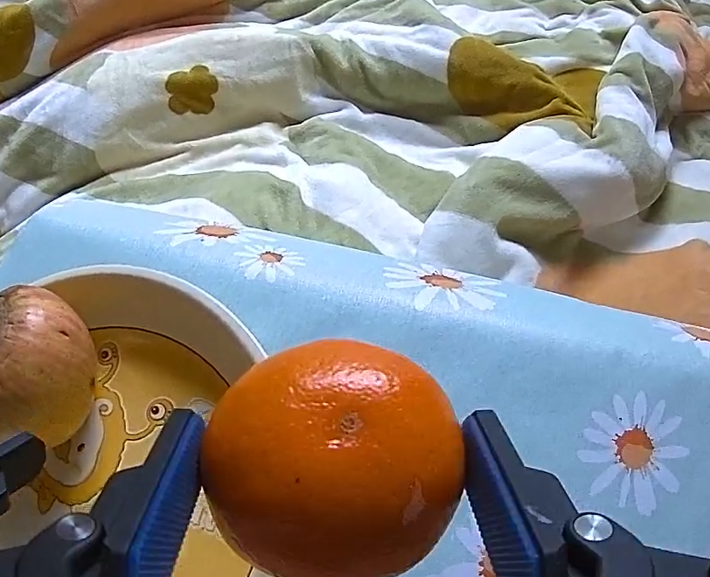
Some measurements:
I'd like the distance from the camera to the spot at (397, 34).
around 58.6 centimeters
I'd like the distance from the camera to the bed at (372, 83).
around 57.7 centimeters
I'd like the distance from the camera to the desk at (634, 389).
around 21.9 centimeters
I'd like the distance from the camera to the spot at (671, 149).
around 52.5 centimeters
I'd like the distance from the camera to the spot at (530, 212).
around 40.9 centimeters
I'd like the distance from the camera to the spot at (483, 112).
around 55.4 centimeters
